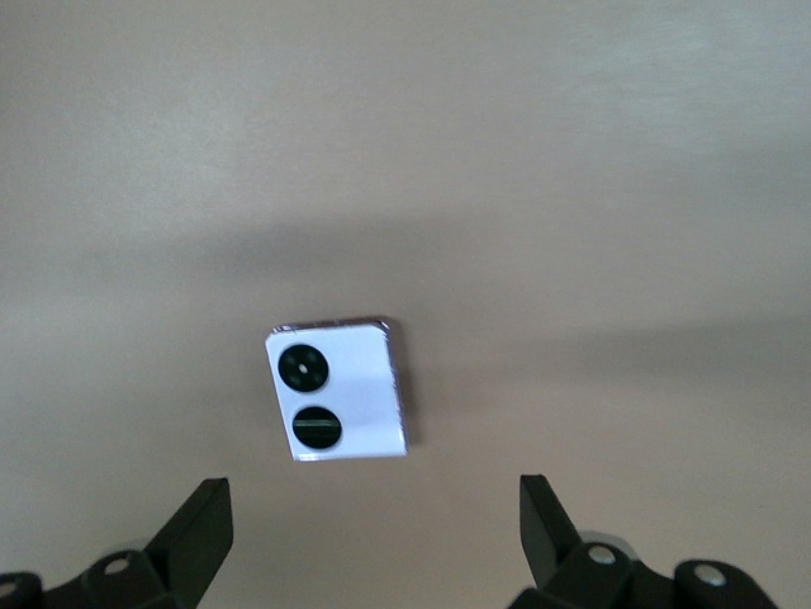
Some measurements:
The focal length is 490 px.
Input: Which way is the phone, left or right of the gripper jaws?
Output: Left
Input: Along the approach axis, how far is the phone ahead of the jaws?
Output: 12.4 centimetres
